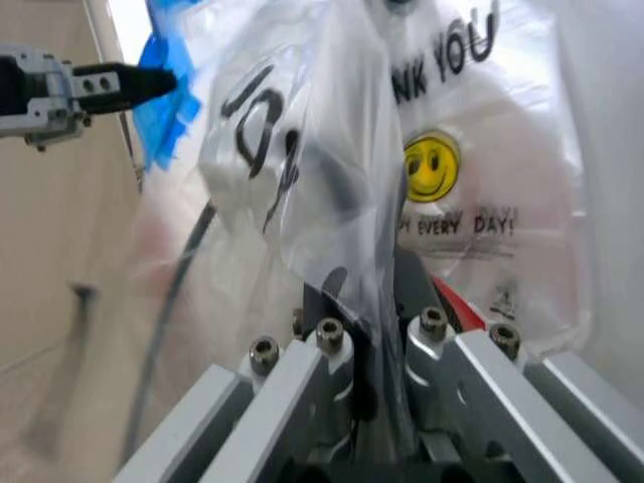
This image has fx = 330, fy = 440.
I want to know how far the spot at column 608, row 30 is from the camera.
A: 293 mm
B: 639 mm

A

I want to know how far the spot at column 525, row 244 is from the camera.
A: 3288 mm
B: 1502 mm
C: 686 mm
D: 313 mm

D

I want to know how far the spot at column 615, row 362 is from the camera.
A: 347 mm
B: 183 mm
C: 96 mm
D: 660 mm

A

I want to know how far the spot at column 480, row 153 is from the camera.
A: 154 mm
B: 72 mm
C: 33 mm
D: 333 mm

D

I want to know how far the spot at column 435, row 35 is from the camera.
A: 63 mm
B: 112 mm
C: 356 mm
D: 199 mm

C

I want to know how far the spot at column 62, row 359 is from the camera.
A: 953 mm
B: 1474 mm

B

